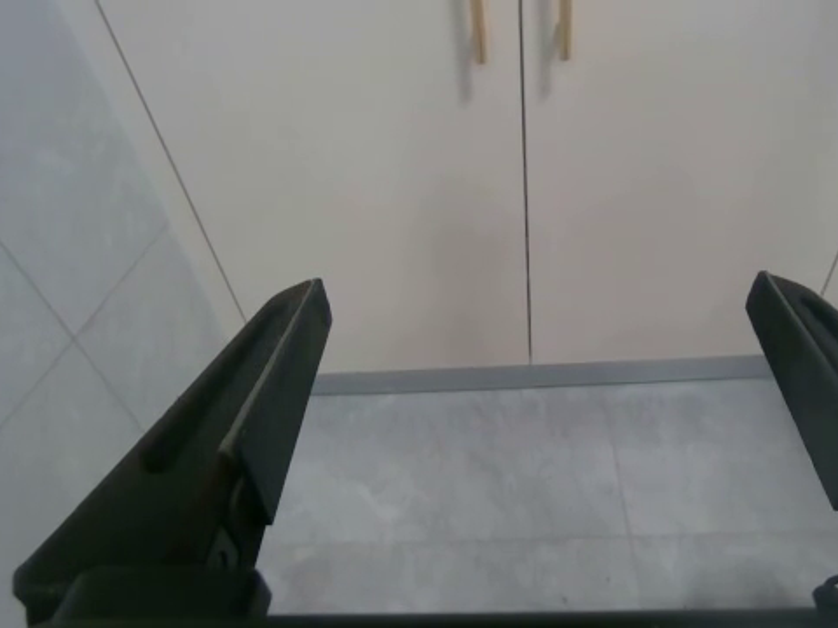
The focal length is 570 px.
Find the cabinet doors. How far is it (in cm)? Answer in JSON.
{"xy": [379, 177], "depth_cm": 61.6}
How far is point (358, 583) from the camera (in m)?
0.744
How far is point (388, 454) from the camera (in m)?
0.879
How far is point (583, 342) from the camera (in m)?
0.795
